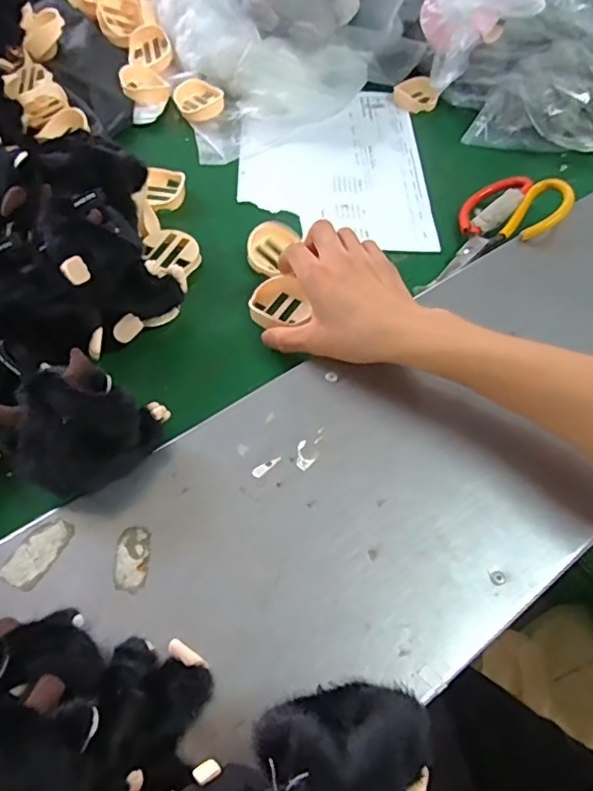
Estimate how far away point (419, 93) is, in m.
0.702
